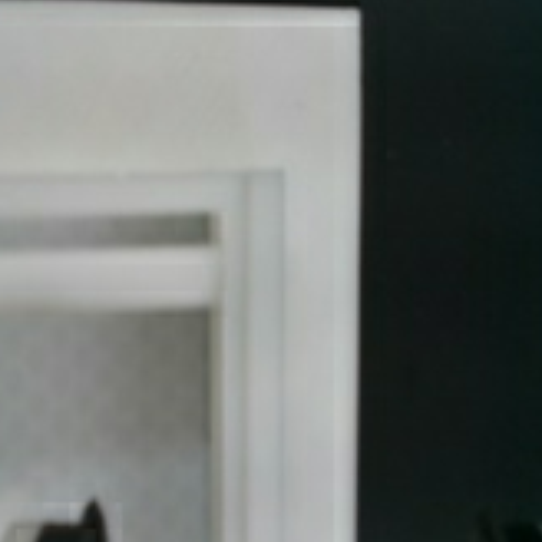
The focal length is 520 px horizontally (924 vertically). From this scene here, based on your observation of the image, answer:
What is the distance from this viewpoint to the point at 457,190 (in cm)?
15.2

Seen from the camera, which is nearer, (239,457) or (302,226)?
(239,457)

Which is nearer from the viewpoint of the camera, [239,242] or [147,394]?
[239,242]

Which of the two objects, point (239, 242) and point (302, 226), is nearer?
point (239, 242)

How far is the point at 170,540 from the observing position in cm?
14.4

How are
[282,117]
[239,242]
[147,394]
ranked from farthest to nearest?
[147,394], [282,117], [239,242]

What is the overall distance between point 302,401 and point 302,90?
0.039 metres

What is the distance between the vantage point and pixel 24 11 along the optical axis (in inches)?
4.09

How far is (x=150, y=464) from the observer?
0.142 m

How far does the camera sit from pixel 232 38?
112 millimetres

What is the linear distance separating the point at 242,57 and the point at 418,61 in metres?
0.060

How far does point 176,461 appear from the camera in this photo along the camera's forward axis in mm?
143

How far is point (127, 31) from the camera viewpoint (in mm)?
108

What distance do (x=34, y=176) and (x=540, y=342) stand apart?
0.141 meters

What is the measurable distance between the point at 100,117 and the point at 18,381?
54mm

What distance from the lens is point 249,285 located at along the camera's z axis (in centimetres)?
8.9

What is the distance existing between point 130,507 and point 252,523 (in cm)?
6.3

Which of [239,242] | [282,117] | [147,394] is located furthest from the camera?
[147,394]

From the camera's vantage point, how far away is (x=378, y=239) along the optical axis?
149mm

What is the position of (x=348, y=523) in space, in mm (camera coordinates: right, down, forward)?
(18, 33, 122)

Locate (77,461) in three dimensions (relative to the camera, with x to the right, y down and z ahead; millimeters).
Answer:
(-52, 29, 139)

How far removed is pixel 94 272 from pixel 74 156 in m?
0.026

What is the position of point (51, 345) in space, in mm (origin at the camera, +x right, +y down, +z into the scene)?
(-58, 11, 136)
